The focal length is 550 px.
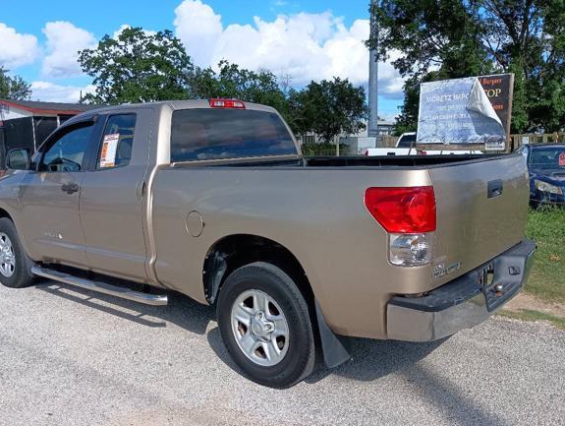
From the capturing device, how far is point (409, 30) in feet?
76.8

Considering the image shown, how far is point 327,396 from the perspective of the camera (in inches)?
148

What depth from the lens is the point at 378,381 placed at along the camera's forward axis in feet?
13.1

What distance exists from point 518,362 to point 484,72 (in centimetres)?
1910

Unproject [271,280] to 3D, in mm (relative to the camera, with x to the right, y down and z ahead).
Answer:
(-74, 459, 3728)

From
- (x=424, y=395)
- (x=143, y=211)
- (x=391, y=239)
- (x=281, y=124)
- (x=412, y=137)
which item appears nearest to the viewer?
(x=391, y=239)

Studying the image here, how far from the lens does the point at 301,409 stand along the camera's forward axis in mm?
3606

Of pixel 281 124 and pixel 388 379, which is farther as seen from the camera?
pixel 281 124

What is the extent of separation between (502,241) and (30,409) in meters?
3.52

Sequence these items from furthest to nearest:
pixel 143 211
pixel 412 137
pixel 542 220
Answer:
pixel 412 137 → pixel 542 220 → pixel 143 211

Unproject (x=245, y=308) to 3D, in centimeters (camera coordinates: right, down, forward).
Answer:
(-27, 70, 401)

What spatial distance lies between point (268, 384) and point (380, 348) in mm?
1124

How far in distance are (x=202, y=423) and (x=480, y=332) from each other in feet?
8.73

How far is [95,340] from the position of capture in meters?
4.82

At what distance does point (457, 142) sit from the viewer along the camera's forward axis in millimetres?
11732

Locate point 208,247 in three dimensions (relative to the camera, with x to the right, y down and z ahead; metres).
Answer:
(-0.55, 0.26, 4.10)

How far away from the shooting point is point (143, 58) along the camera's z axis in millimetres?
26368

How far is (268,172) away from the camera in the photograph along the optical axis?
3737 millimetres

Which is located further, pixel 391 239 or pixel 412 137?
pixel 412 137

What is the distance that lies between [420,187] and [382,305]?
2.39 ft

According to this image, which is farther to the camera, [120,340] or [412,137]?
[412,137]

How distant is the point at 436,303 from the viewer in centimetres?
318

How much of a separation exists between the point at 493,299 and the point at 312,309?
1.23m
